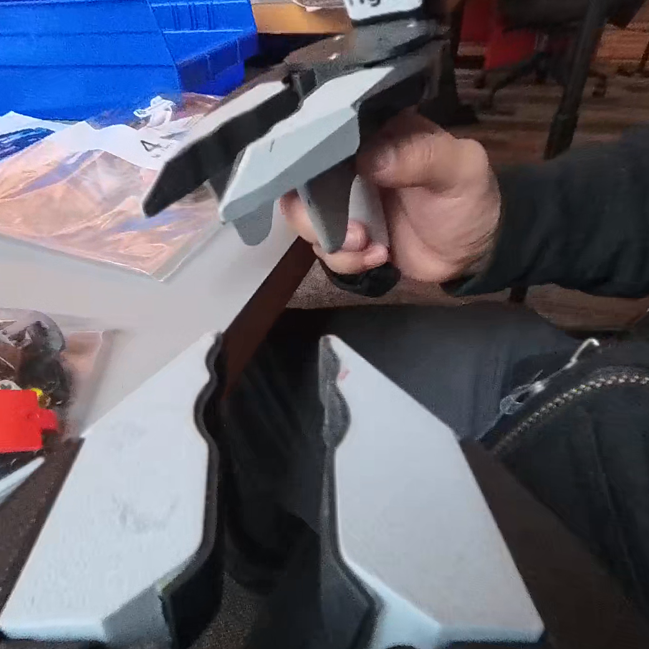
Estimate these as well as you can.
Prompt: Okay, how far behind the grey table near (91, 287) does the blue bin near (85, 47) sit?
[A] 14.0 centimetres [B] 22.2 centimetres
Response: [B] 22.2 centimetres

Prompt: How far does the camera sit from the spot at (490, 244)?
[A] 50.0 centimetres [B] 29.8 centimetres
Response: [B] 29.8 centimetres

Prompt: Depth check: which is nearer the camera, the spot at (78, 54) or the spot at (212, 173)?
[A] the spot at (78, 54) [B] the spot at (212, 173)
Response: [B] the spot at (212, 173)

